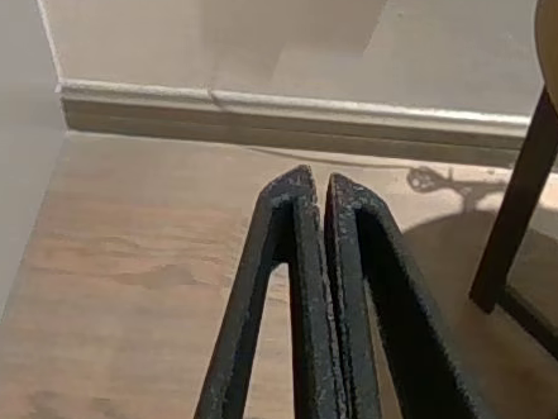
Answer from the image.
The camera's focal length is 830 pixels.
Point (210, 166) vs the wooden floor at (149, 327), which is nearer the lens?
the wooden floor at (149, 327)
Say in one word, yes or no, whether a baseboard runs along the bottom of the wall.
Yes
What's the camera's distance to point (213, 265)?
approx. 39.5 inches
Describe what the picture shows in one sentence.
Dark gripper fingers point toward a light wood-look floor and a wall with a baseboard, with part of a dark-legged piece of furniture on the right.
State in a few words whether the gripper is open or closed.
Closed, or nearly so
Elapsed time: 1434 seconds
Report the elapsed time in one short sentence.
The elapsed time is 1434 seconds.
